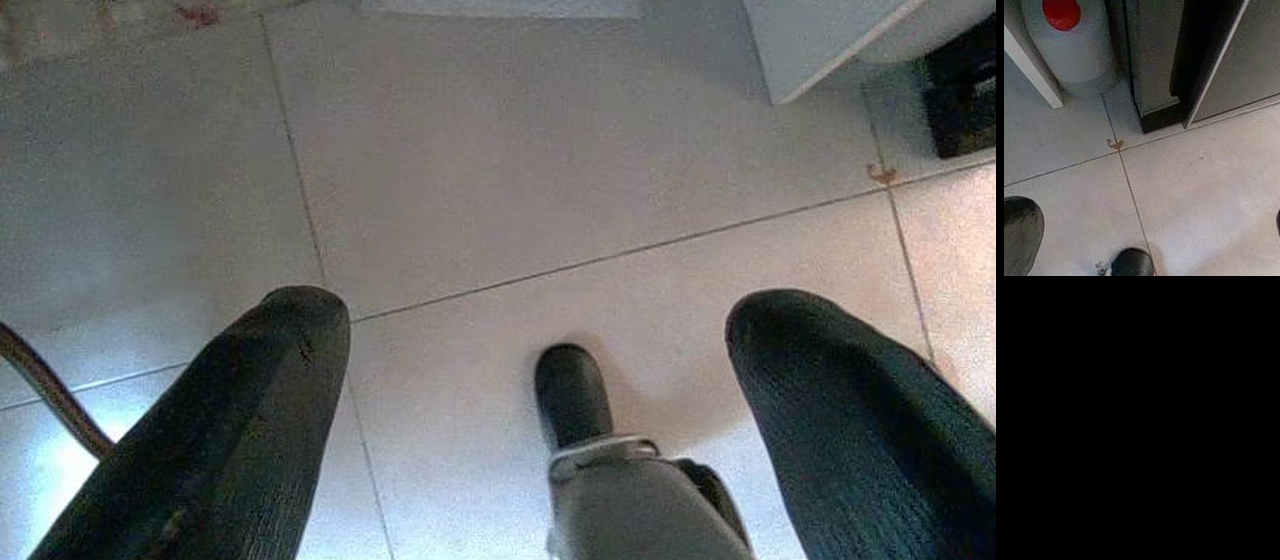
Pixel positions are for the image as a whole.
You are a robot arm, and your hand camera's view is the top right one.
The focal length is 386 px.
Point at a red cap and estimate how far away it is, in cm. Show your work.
Location: (1066, 21)
Endpoints: (1046, 17), (1077, 1)
Size in the image = sqrt((1077 - 1046)^2 + (17 - 1)^2) = 35 px
Physical size: about 4.3 cm
Distance from the camera = focal length * physical size / size in the image = 386 * 4.3 / 35 = 47.4 cm
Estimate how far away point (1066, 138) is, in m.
0.676
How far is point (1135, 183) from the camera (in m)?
0.663
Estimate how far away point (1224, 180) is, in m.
0.657
